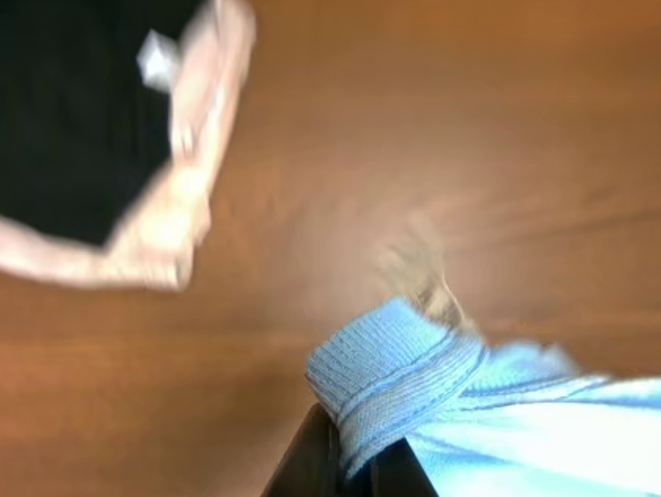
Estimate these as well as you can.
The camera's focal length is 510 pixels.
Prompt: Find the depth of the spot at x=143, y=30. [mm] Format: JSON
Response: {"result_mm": 397}

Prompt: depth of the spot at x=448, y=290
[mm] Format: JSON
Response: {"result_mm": 481}

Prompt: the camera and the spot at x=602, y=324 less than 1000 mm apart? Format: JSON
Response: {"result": true}

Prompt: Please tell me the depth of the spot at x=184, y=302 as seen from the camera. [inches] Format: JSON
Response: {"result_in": 18.3}

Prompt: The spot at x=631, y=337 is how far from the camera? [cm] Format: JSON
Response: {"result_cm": 48.5}

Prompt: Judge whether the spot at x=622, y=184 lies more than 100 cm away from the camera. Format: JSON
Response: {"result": false}

